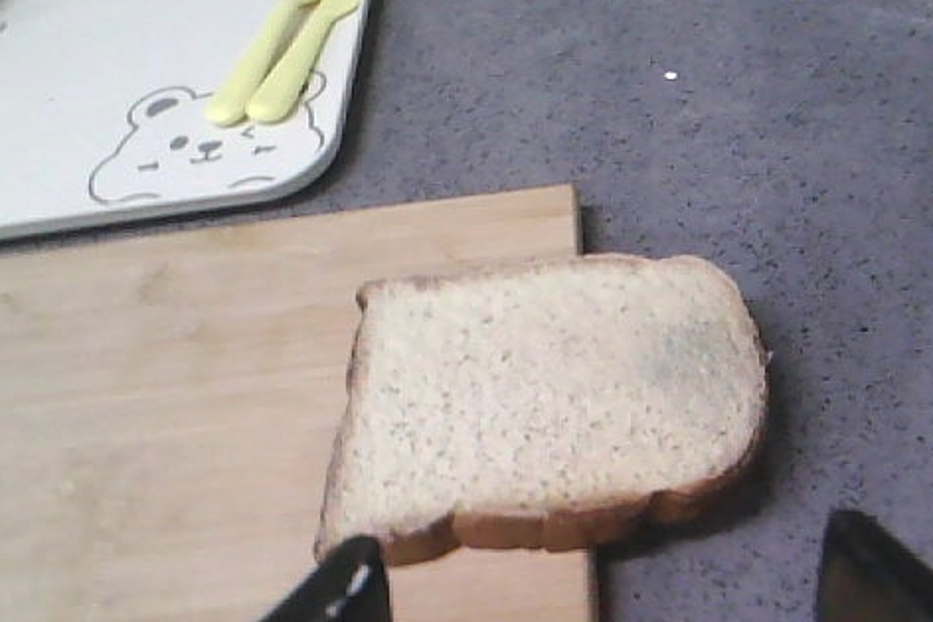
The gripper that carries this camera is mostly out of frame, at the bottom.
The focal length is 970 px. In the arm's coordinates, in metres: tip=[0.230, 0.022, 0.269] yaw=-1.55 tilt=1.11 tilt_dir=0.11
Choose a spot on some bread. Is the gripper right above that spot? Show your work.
Bread: pixel (548, 403)
Spot straight below the gripper: below the picture
Offset right in the picture ≈ -0.042 m
Offset up in the picture ≈ 0.136 m
Picture right, in the arm's axes = (cos(yaw), sin(yaw)) = (cos(-1.55), sin(-1.55)) = (0.021, -1.000)
Picture up, in the arm's axes = (-sin(yaw), cos(yaw)) = (1.000, 0.021)
Move = offset right × picture right + offset up × picture up = -0.042 × (0.021, -1.000) + 0.136 × (1.000, 0.021) = (0.135, 0.045) m
New position = tip + move = (0.230, 0.022) + (0.135, 0.045) = (0.365, 0.067) m
Length of the move = √(0.135² + 0.045²) = 0.142 m
Lined up (within 0.02 m)? 0.142 ≥ 0.02, so no
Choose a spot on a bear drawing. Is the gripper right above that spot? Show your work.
Bear drawing: pixel (170, 155)
Spot straight below the gripper: below the picture
Offset right in the picture ≈ -0.240 m
Offset up in the picture ≈ 0.335 m
Picture right, in the arm's axes = (cos(yaw), sin(yaw)) = (cos(-1.55), sin(-1.55)) = (0.021, -1.000)
Picture up, in the arm's axes = (-sin(yaw), cos(yaw)) = (1.000, 0.021)
Move = offset right × picture right + offset up × picture up = -0.240 × (0.021, -1.000) + 0.335 × (1.000, 0.021) = (0.330, 0.247) m
New position = tip + move = (0.230, 0.022) + (0.330, 0.247) = (0.560, 0.269) m
Length of the move = √(0.330² + 0.247²) = 0.412 m
Lined up (within 0.02 m)? 0.412 ≥ 0.02, so no
